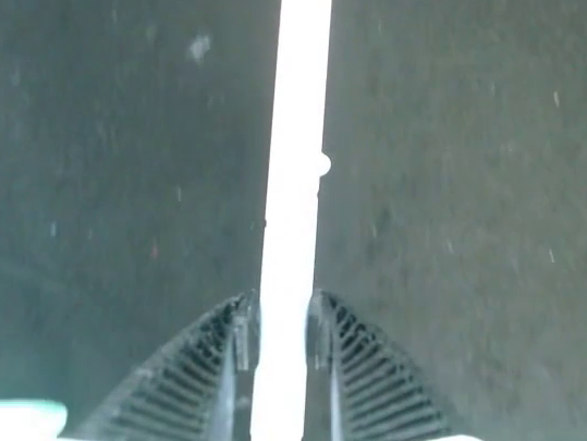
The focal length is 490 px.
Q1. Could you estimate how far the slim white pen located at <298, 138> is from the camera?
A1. Approximately 5.6 inches.

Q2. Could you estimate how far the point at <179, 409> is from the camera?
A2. Approximately 3.6 inches.

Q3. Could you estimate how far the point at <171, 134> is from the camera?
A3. Approximately 7.4 inches.

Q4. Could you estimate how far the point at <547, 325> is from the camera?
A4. Approximately 7.1 inches.

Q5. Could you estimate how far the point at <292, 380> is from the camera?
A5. Approximately 5.2 inches.

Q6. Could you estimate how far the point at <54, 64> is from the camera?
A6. Approximately 7.5 inches.

